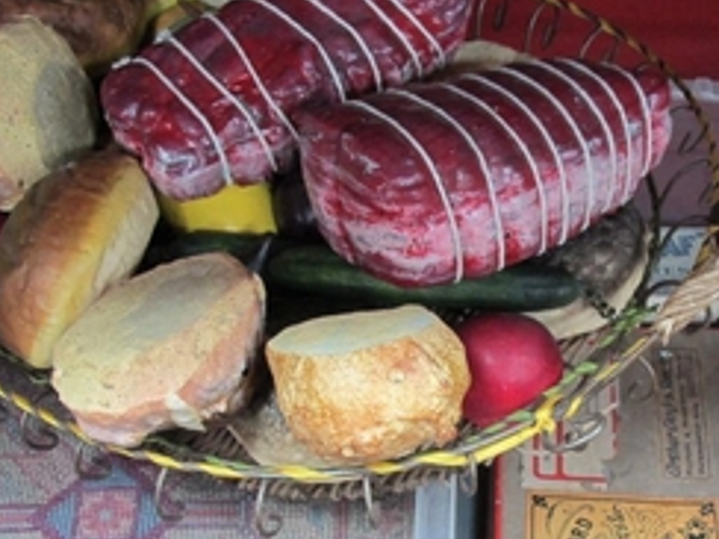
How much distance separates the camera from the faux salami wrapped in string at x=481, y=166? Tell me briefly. It's about 961 mm away.
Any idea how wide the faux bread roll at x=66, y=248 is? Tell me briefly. Best guess: 65 mm.
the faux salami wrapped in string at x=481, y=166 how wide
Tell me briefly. Looks like 101 mm.
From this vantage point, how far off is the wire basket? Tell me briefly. 996 mm.
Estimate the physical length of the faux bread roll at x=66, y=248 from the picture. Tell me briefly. Roughly 117 mm.
